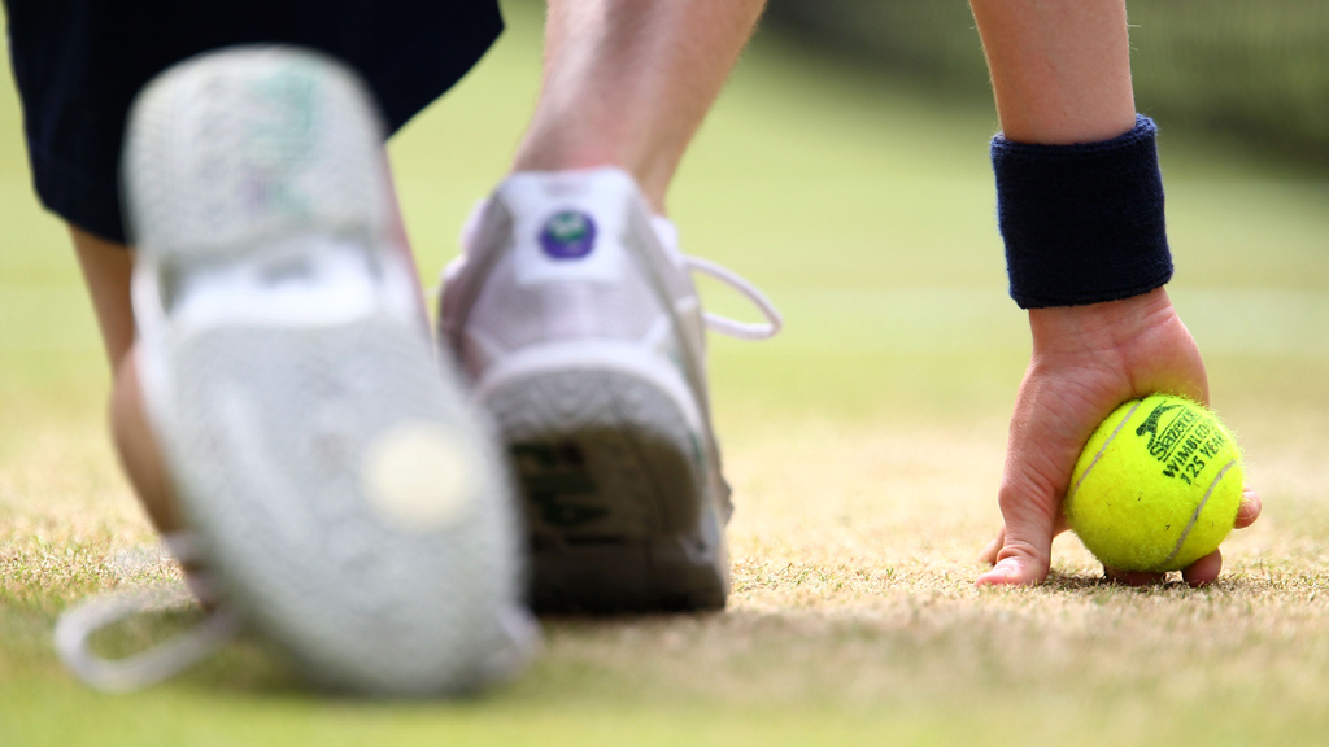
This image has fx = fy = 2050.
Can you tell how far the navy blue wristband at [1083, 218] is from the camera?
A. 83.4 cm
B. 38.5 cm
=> A. 83.4 cm
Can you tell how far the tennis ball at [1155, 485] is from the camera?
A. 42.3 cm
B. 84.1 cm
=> B. 84.1 cm
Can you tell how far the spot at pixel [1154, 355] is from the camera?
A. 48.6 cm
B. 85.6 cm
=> B. 85.6 cm
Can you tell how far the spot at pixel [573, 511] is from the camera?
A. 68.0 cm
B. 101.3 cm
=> A. 68.0 cm
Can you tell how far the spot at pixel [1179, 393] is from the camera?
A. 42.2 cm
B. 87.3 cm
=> B. 87.3 cm
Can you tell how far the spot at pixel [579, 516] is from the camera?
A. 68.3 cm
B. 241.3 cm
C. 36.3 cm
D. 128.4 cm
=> A. 68.3 cm
